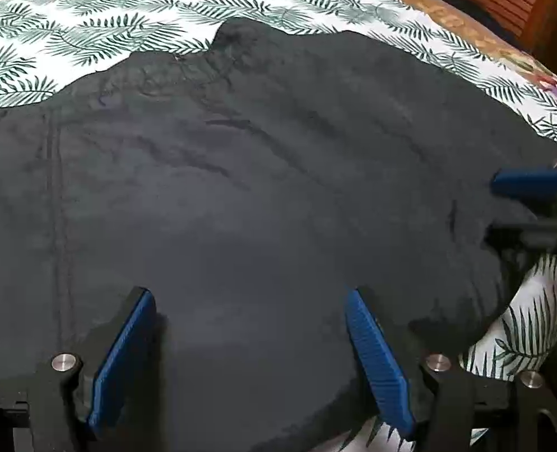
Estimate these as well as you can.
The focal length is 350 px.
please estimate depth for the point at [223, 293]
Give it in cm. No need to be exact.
15 cm

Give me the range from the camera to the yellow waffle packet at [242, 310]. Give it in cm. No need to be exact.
I can't answer that: there isn't a yellow waffle packet in the photo.

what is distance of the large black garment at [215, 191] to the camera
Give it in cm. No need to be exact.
19 cm

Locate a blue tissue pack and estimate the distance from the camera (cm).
I don't see the blue tissue pack anywhere in the frame.

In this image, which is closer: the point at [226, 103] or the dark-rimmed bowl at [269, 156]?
This image doesn't seem to have a dark-rimmed bowl in it.

